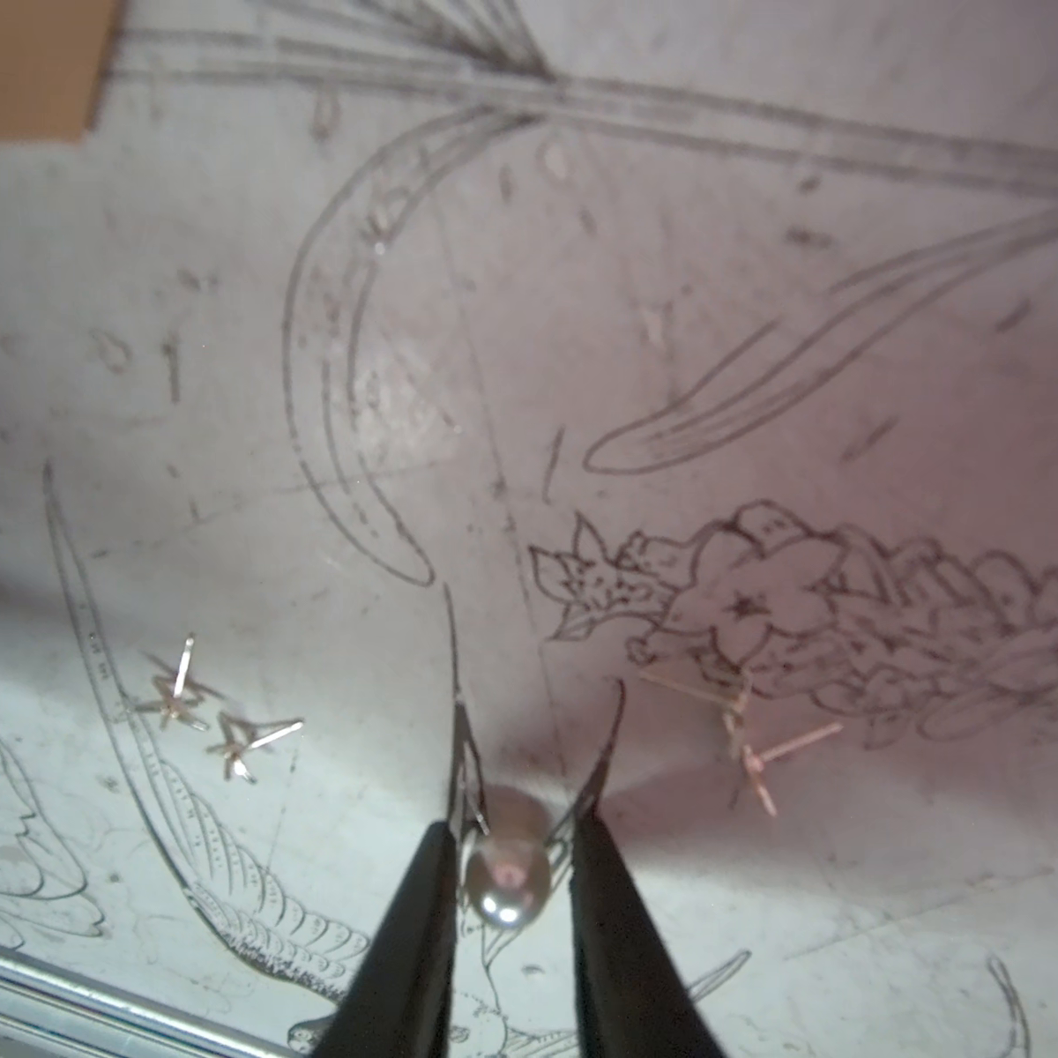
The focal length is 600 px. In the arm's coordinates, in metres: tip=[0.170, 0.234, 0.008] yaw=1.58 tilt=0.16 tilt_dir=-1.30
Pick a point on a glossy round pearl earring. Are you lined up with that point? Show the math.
Glossy round pearl earring: pixel (505, 883)
Spot straight below the gripper: (515, 857)
Error right in the picture ≈ -0.001 m
Error up in the picture ≈ -0.004 m
Picture right, in the arm's axes = (cos(yaw), sin(yaw)) = (cos(1.58), sin(1.58)) = (-0.009, 1.000)
Picture up, in the arm's axes = (-sin(yaw), cos(yaw)) = (-1.000, -0.009)
Move = error right × picture right + error up × picture up = -0.001 × (-0.009, 1.000) + (-0.004) × (-1.000, -0.009) = (0.004, -0.001) m
Goal = tip + move = (0.170, 0.234) + (0.004, -0.001) = (0.174, 0.233) m
Length of the move = √(0.004² + (-0.001)²) = 0.004 m
Lined up (within 0.02 m)? 0.004 < 0.02, so yes
